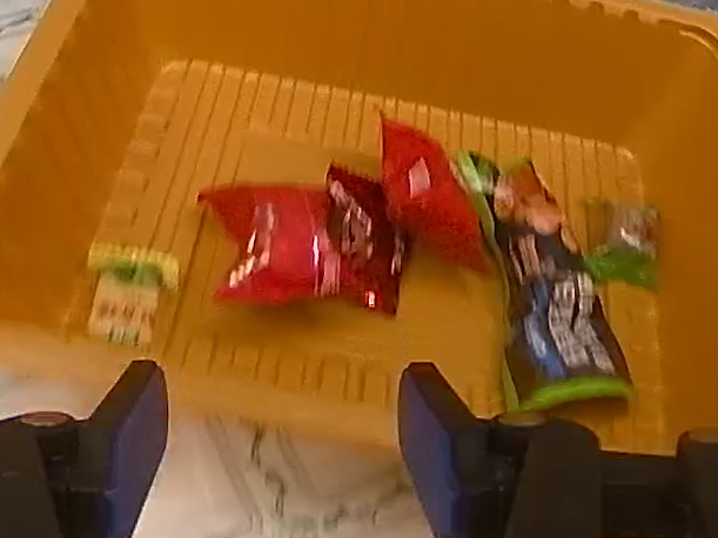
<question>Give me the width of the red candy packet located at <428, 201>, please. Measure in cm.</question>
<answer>2.7 cm</answer>
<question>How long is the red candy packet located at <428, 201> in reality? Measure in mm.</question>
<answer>60 mm</answer>
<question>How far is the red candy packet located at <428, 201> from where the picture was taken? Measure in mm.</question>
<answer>299 mm</answer>
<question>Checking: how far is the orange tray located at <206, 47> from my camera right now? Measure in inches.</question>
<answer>14.6 in</answer>
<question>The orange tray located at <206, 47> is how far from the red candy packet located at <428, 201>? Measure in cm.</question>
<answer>12.6 cm</answer>
